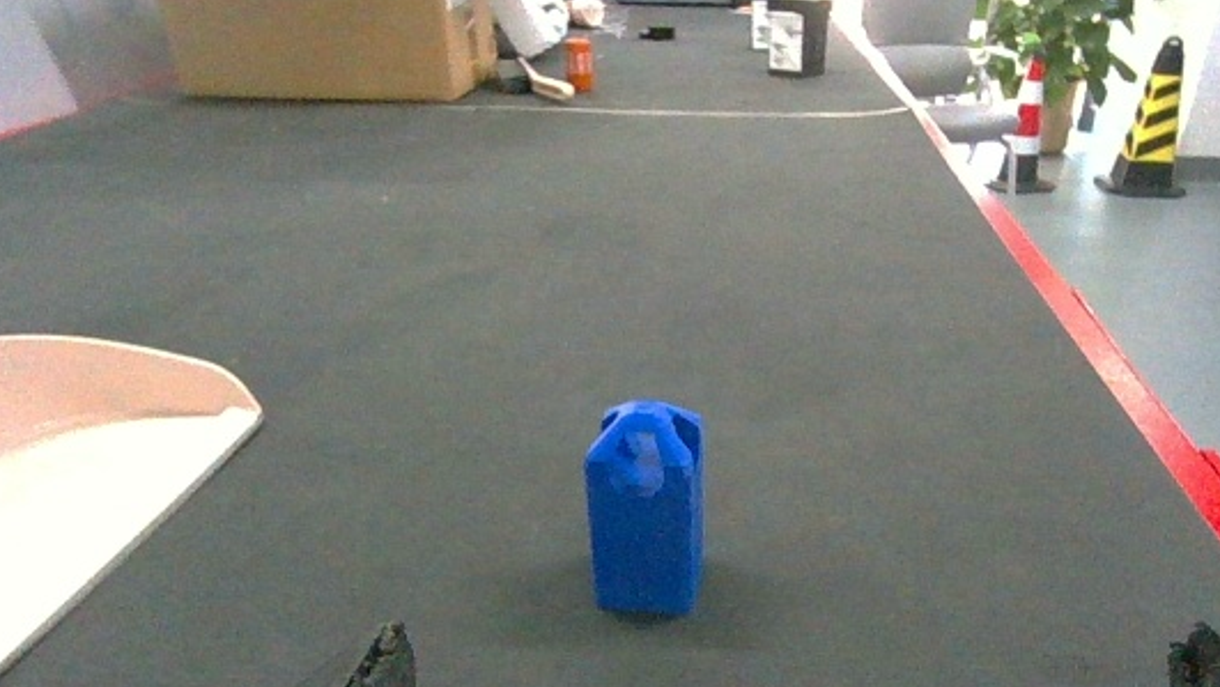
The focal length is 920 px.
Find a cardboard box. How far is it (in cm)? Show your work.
Location: (423, 40)
Edge pixels: (161, 11), (489, 15)
Size in the image = √((489 − 161)² + (15 − 11)²) = 328 px
True size ≈ 51.1 cm
Depth = focal length × true size ÷ size in the image = 920 × 51.1 ÷ 328 = 143.3 cm
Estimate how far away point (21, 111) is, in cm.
132.6
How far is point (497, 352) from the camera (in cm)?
67.5
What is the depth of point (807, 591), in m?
0.44
